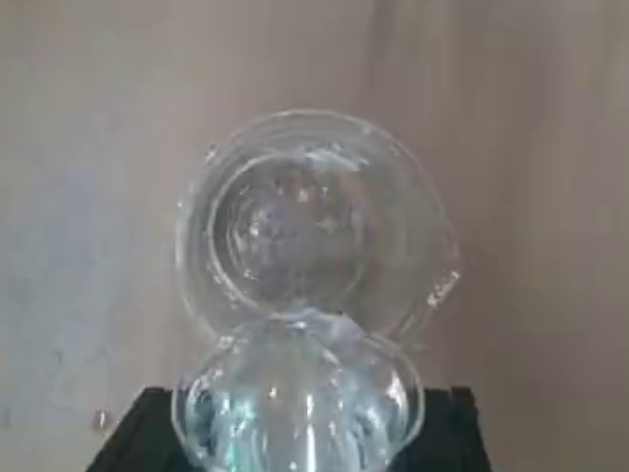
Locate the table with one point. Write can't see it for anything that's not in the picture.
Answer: (x=626, y=230)
